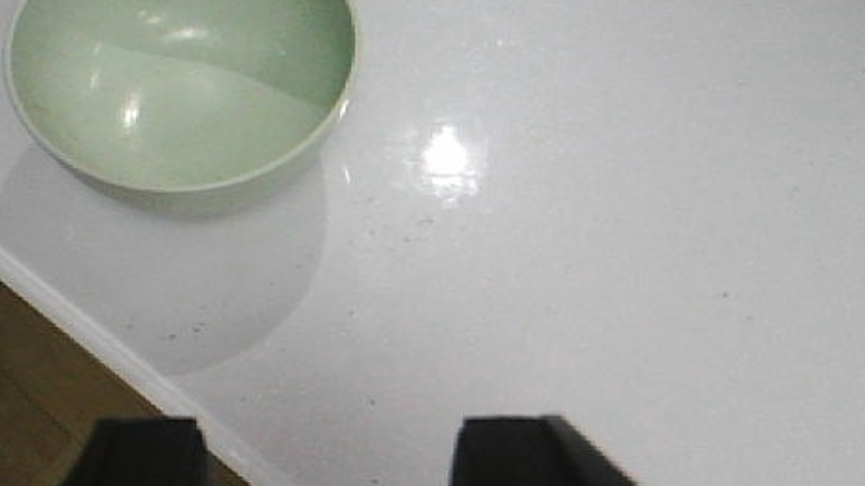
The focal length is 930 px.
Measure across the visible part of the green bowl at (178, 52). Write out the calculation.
Real size ≈ 12.8 cm
Edge pixels: (6, 52), (354, 52)
Size in pixels = 354 − 6 = 348 px
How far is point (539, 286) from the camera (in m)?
0.373
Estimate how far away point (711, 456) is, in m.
0.342
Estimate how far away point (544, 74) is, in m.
0.422
